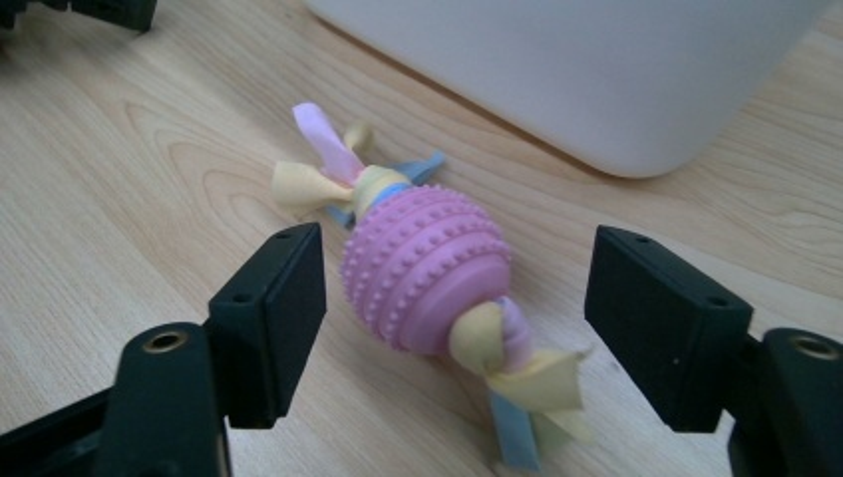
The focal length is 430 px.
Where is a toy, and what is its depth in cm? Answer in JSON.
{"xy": [426, 257], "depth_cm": 12.3}
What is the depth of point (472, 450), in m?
0.15
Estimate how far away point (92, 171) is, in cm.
21.6
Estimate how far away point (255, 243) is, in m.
0.19
